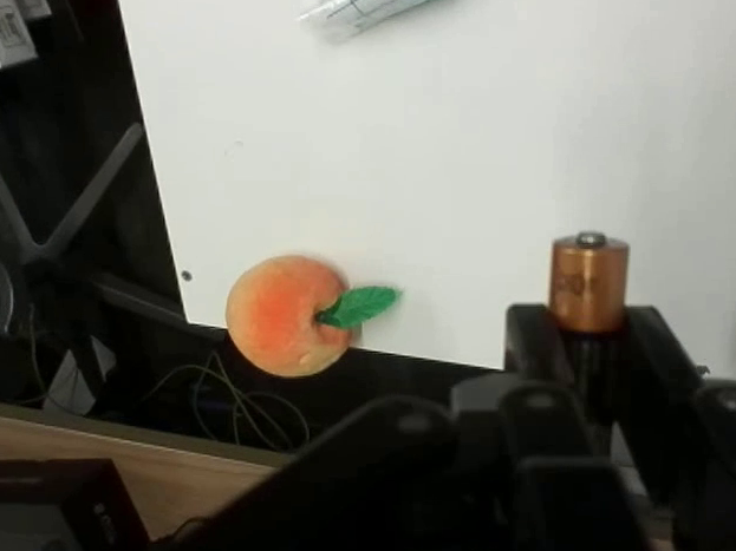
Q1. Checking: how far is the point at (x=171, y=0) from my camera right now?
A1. Approx. 53.6 centimeters

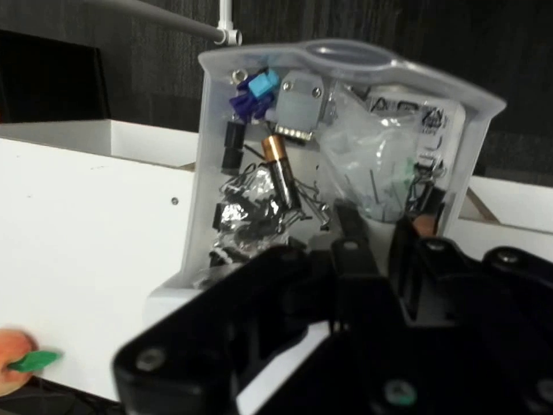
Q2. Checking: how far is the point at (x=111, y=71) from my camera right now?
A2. Approx. 131.5 centimeters

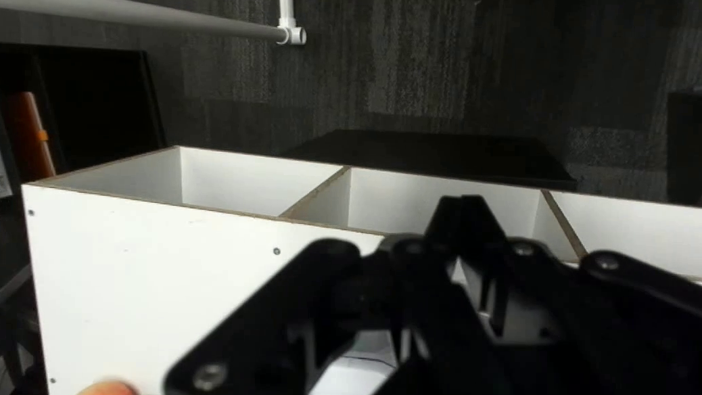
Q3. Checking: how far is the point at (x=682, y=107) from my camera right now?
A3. Approx. 103.6 centimeters

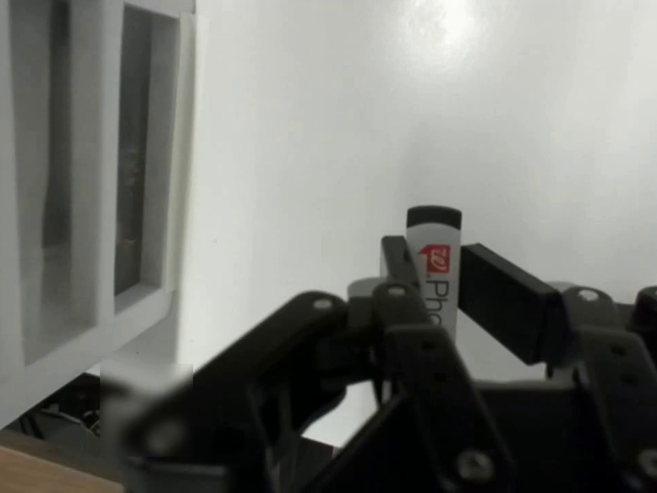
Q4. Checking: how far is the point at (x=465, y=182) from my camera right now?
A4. Approx. 25.8 centimeters

